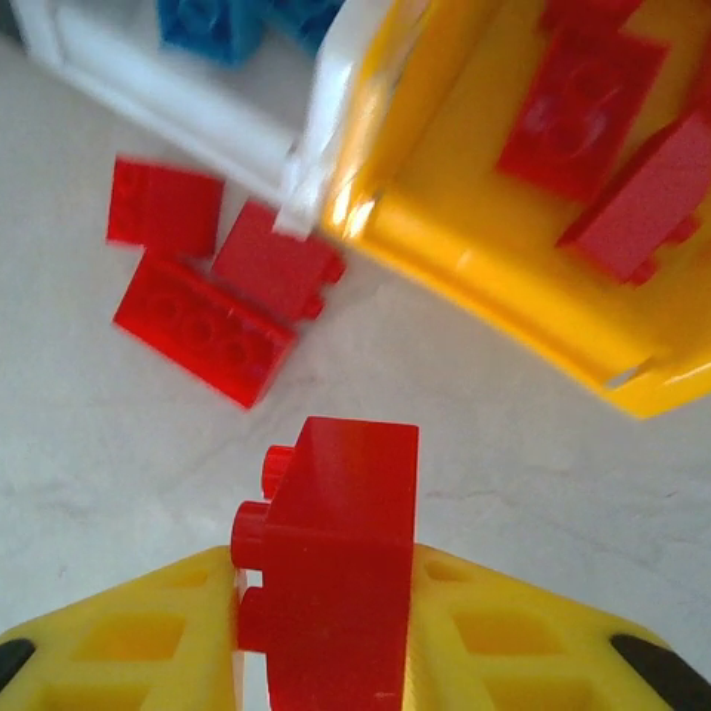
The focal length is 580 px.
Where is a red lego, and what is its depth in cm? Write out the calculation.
Location: (335, 548)
Endpoints: (233, 560), (410, 569)
Apparent span = √((410 - 233)² + (569 - 560)²) = 177 px
True span ≈ 2.5 cm
Distance from the camera = focal length · true span / apparent span = 580 · 2.5 / 177 = 8.2 cm
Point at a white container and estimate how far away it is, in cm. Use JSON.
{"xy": [175, 82], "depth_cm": 18.2}
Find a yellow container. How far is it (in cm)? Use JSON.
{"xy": [493, 282], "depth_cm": 17.3}
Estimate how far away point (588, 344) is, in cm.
17.1
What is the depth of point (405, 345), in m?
0.222
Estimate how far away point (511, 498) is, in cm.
22.2
